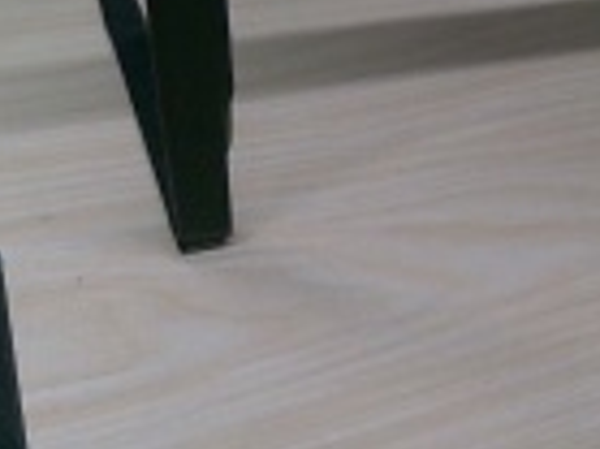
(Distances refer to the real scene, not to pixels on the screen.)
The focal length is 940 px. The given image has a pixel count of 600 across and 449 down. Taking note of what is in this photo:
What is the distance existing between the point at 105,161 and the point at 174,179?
0.053 m

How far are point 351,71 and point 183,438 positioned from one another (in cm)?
15.4

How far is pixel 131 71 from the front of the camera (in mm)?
292

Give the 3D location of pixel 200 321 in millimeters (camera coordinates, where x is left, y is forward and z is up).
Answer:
(20, 198, -20)

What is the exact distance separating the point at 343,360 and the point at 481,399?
2.9 cm

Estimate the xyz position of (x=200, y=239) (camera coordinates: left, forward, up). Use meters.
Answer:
(0.022, 0.216, -0.004)

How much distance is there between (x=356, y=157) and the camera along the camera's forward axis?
25.0cm

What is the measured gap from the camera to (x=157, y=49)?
0.187 m

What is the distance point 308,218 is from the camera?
0.748 ft

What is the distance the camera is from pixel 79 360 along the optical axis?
190 mm

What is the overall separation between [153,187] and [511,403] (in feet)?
0.360

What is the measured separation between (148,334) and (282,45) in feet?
0.470

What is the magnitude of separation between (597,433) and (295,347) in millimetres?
62

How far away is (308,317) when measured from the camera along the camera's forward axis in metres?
0.198

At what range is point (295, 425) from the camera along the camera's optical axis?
0.173m

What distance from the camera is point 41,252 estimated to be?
0.219 m

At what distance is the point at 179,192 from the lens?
20.7cm

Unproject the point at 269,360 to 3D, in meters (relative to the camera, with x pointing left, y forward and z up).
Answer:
(0.006, 0.188, -0.027)
